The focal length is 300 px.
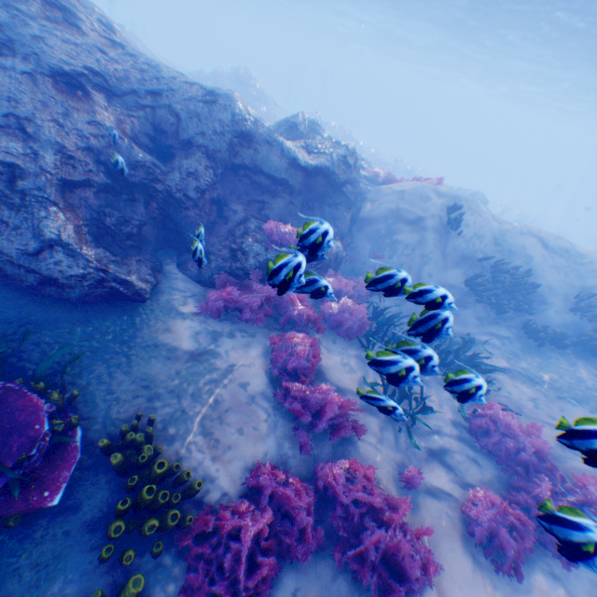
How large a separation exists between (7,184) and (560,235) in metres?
46.6

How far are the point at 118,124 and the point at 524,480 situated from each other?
11.0 metres

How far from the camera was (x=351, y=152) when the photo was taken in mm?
9812

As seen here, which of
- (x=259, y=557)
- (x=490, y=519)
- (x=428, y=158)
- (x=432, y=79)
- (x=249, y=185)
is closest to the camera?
(x=259, y=557)

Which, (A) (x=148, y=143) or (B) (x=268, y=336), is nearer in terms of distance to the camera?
(B) (x=268, y=336)

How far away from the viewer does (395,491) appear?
5.16 meters

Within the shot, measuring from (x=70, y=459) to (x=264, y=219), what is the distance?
21.4 feet

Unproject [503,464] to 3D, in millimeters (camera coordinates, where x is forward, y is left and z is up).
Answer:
(6262, -4295, -3473)

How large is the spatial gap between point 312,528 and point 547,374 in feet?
29.0

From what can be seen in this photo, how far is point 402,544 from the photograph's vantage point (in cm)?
411

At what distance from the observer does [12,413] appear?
3287 millimetres

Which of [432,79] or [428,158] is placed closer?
[432,79]

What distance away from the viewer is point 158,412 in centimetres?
454

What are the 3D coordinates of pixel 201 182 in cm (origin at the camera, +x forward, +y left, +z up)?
(703, 230, 274)

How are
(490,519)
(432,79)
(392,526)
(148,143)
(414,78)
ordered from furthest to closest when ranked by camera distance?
(414,78) → (432,79) → (148,143) → (490,519) → (392,526)

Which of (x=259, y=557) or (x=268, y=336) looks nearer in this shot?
(x=259, y=557)

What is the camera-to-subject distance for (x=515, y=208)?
137 ft

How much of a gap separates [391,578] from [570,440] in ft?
9.72

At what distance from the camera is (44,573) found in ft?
10.2

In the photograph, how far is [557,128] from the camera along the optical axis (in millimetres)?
59562

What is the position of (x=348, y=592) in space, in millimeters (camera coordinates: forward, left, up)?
(3936, -658, -3880)

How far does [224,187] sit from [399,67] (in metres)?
65.6

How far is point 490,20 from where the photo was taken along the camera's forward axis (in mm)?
22297
